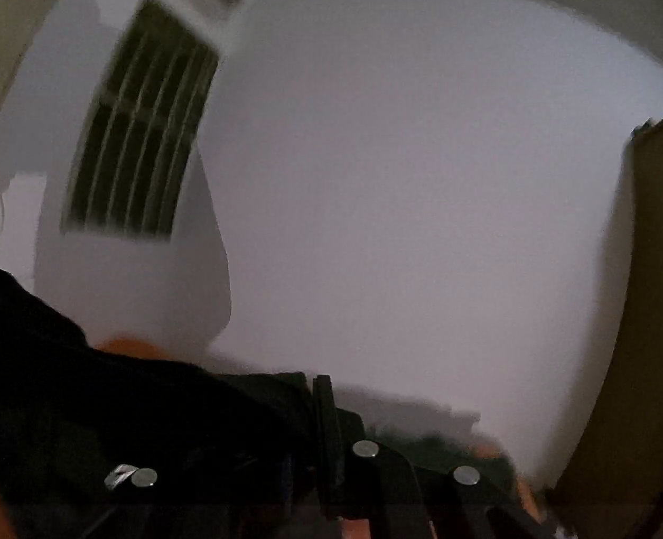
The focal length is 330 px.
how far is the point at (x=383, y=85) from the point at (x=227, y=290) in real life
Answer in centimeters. 95.1
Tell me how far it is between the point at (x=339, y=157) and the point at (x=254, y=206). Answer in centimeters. 35.3
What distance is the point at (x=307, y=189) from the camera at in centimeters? 111.0
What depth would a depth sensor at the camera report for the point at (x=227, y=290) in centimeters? 116.5
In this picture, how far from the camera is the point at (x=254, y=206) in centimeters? 115.5
